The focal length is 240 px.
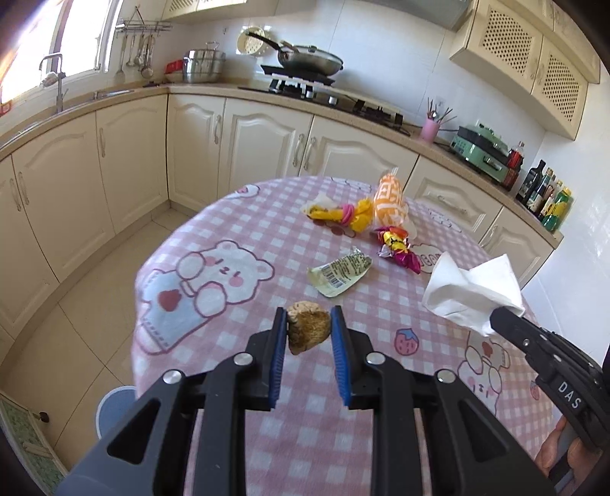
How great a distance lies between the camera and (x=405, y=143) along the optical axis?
70.2cm

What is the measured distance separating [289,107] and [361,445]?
3.086ft

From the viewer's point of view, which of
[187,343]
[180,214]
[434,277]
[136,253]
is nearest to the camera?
[187,343]

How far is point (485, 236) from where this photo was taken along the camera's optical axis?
0.760 m

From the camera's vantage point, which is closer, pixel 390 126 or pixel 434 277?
pixel 434 277

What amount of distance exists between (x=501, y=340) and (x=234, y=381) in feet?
1.045

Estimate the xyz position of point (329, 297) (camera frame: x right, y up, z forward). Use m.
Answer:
(0.020, -0.039, 0.209)

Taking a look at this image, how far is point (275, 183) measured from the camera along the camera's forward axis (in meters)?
0.346

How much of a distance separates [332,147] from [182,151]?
797 mm

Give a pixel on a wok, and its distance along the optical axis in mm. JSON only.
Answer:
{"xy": [309, 59], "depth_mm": 786}

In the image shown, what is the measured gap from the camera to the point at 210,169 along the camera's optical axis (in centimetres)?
104.4

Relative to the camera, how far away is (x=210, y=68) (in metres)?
1.027

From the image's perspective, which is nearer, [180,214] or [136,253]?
[136,253]

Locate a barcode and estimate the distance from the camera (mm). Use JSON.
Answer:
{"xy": [329, 276], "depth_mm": 226}

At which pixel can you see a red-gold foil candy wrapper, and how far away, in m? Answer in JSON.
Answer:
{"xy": [397, 244], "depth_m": 0.252}

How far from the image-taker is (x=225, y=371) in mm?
71

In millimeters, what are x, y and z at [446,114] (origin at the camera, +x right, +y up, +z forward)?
(738, 745, 923)

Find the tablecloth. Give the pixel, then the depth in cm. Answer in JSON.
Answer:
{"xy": [229, 343], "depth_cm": 15.3}

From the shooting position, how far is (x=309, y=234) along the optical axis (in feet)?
0.889

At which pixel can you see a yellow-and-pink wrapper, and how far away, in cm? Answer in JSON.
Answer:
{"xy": [343, 214], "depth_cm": 28.3}

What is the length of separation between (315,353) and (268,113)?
0.904m

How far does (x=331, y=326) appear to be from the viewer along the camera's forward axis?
115 mm

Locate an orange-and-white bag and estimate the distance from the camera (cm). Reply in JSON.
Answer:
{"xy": [389, 198], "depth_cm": 31.6}
